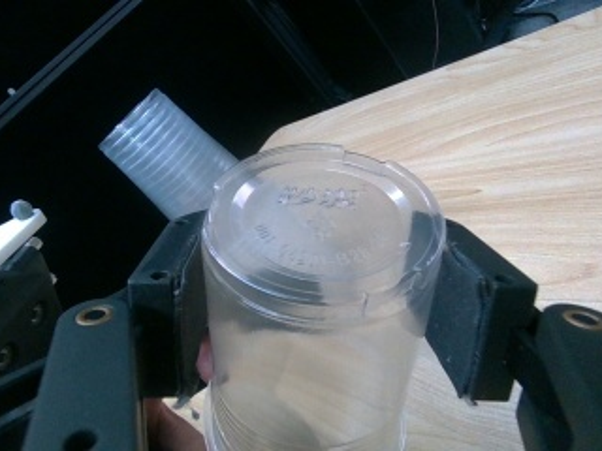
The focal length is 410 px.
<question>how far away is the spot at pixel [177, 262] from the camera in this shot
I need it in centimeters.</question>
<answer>~7.8 cm</answer>
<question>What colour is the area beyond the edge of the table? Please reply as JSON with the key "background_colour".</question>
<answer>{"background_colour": "black"}</answer>
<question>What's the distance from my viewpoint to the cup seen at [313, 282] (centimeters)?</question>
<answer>~7.6 cm</answer>
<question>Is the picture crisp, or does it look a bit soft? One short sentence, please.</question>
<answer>The picture looks a bit soft and grainy, without crisp fine detail.</answer>
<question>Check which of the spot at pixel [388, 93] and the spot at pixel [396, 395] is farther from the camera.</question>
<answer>The spot at pixel [388, 93]</answer>
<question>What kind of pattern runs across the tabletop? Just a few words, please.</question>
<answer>Pale wood grain</answer>
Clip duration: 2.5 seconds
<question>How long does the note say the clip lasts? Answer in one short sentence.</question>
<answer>The note says the clip lasts 2.5 seconds.</answer>
